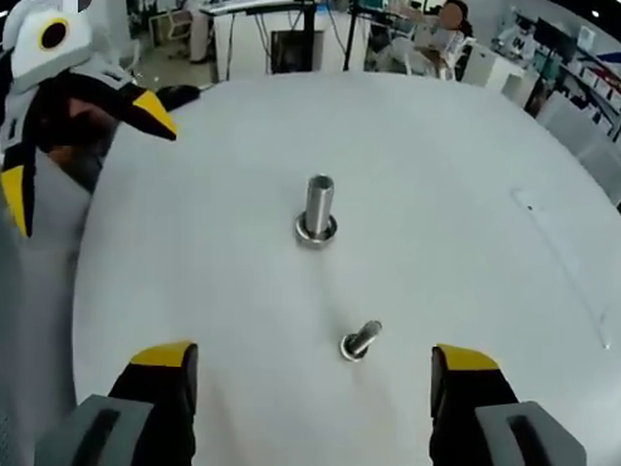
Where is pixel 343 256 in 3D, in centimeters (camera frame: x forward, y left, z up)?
(23.1, -2.9, -2.1)

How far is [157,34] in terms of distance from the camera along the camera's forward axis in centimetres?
307.5

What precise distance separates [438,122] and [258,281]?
425mm

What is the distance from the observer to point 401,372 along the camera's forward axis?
0.563ft

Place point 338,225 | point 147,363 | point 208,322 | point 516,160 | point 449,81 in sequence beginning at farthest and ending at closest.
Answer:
point 449,81 > point 516,160 > point 338,225 > point 208,322 > point 147,363

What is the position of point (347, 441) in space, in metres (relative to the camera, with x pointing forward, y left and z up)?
(0.139, -0.026, -0.141)

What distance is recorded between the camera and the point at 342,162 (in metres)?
0.31

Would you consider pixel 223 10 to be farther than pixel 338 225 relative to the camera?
Yes

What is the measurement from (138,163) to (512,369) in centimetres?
48.4

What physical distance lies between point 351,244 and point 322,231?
0.03 meters

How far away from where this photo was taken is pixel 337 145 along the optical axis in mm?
336

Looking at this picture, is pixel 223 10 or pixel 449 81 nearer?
pixel 223 10

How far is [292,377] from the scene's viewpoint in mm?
166

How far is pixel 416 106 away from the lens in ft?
1.50

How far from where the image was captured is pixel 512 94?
2.23 meters

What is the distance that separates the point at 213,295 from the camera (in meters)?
0.20

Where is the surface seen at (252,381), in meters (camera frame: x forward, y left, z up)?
(0.162, 0.040, -0.103)

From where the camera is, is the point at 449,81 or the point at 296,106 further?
the point at 449,81

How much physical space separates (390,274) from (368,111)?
1.013ft

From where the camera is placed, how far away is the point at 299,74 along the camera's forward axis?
0.50 metres

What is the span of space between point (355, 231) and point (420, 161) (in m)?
0.17

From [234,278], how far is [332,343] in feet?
0.31

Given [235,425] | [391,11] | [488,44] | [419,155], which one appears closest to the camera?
[235,425]
